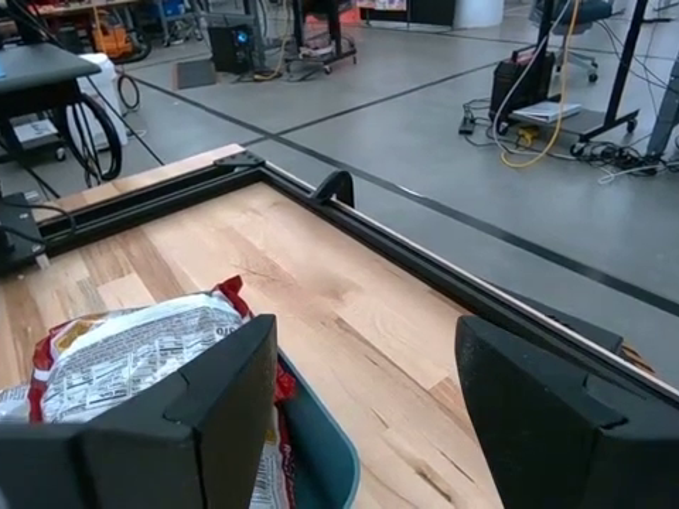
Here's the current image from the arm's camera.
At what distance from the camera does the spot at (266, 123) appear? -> 3.76 m.
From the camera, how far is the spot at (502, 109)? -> 3.13 m.
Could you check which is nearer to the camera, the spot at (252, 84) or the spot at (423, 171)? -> The spot at (423, 171).
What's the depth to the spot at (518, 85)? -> 3.07 m.
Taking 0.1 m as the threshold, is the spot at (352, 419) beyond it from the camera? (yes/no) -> Yes.
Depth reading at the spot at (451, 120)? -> 3.62 m.
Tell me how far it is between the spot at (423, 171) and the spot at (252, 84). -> 2.76 m.
